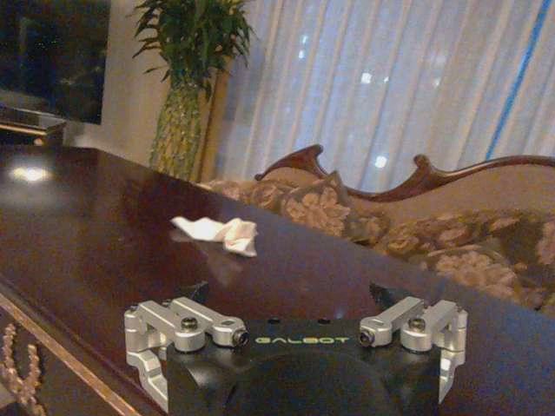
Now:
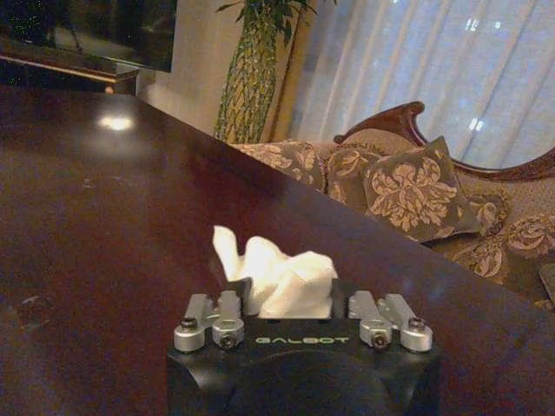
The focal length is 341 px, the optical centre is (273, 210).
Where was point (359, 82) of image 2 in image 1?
[272, 129]
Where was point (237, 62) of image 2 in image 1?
[165, 116]
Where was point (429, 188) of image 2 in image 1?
[330, 209]
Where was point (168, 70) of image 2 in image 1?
[97, 123]
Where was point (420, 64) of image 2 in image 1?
[319, 115]
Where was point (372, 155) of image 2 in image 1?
[285, 187]
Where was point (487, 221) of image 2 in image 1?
[374, 231]
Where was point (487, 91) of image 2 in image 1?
[370, 135]
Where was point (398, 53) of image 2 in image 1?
[301, 106]
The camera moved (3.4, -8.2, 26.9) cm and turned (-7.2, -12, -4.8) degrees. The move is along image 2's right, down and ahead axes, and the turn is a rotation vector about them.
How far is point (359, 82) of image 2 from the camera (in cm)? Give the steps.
In image 1: (272, 129)
Lens distortion: small
Without the rotation = (272, 129) rotated by (7.2, 12, 4.8) degrees = (355, 83)
Disparity in x = 355 − 359 = -4 px, too small to triangulate
Estimated depth ≈ 234.5 cm
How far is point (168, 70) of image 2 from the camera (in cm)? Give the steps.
In image 1: (97, 123)
Lens distortion: small
Without the rotation = (97, 123) rotated by (7.2, 12, 4.8) degrees = (184, 73)
Disparity in x = 184 − 168 = 16 px
Pixels from centre = 184 − 273 = -89 px
Depth = (focal length × move right − pixels from centre × move ahead) / disparity = (341 × 3.4 − (-89) × 26.9) / 16 = (1159.4 − (-2394.1)) / 16 = 3553.5 / 16 = 222.1 cm
